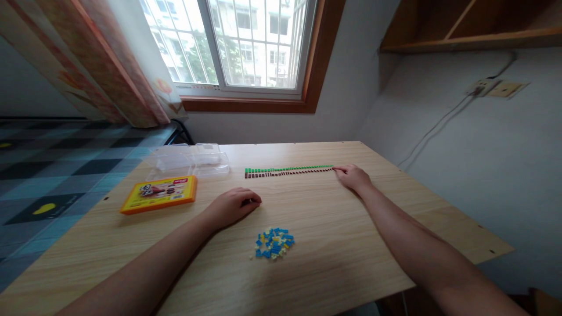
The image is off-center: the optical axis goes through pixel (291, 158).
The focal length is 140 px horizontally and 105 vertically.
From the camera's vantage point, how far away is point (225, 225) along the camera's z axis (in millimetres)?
282

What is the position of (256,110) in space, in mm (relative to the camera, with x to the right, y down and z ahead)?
(-264, -486, 1064)

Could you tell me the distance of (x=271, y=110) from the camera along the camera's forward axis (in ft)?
3.594

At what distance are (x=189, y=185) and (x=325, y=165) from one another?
426 millimetres

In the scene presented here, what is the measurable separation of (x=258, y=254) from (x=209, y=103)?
1.087m

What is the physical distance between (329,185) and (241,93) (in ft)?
3.270

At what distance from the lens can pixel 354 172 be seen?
41.9 cm

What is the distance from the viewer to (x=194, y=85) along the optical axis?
931 millimetres

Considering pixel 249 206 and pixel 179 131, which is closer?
pixel 249 206

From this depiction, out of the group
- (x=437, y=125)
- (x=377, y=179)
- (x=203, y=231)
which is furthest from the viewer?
(x=437, y=125)

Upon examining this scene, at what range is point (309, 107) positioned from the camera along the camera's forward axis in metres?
1.116

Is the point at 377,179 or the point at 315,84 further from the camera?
the point at 315,84

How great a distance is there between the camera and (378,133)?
114.6 centimetres

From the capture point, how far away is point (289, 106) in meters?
1.078

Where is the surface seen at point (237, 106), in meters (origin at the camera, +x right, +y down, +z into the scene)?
(-0.380, -0.491, 0.988)

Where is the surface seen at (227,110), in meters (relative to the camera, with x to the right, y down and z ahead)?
(-0.454, -0.464, 1.010)

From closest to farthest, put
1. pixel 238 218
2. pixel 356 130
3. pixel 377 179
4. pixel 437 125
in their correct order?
pixel 238 218 < pixel 377 179 < pixel 437 125 < pixel 356 130

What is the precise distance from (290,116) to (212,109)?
1.896 feet

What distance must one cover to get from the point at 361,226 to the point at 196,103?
3.863 feet

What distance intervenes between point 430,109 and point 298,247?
118.8cm

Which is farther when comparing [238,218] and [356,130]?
[356,130]

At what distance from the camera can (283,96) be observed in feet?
3.483

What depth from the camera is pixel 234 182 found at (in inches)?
16.54
